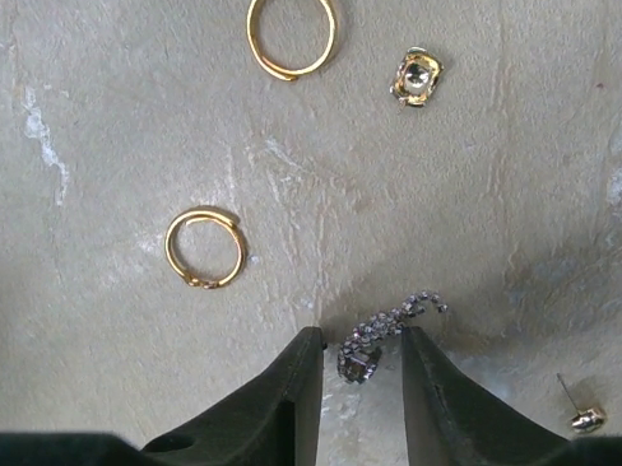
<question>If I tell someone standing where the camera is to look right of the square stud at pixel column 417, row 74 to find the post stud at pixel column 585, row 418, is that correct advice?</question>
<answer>yes</answer>
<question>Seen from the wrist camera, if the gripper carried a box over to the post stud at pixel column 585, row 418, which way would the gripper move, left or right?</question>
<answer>right</answer>
